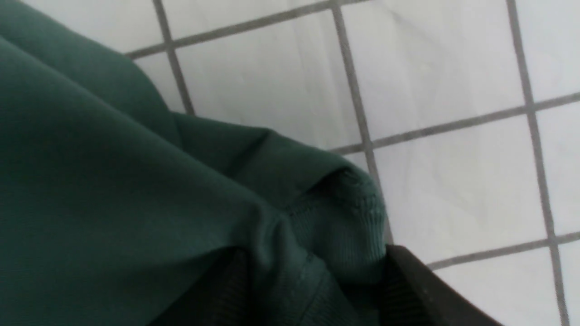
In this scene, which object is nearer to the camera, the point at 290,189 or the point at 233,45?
the point at 290,189

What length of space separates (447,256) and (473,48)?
3.08 inches

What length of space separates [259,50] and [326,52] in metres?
0.024

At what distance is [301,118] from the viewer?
0.499 ft

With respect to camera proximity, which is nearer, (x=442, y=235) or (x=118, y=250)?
(x=118, y=250)

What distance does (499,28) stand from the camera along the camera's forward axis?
5.76 inches

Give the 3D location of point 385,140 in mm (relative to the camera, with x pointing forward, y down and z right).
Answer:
(153, -11, 32)

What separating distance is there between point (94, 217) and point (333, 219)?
0.065 meters

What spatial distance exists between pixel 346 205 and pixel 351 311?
2.8 cm

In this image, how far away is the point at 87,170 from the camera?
111 mm

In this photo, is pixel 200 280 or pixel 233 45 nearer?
pixel 200 280

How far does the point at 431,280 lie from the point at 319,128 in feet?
0.245

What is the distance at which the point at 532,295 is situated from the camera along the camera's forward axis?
0.534ft

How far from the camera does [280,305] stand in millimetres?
104

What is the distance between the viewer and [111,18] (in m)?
0.148

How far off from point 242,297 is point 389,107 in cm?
8.5

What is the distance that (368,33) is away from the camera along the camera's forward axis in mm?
147

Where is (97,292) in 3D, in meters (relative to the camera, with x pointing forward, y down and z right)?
(0.117, 0.035, -0.057)

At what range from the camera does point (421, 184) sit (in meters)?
0.155

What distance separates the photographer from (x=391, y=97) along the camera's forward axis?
0.150 m

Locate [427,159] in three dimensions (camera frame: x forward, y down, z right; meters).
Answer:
(0.154, -0.004, 0.048)
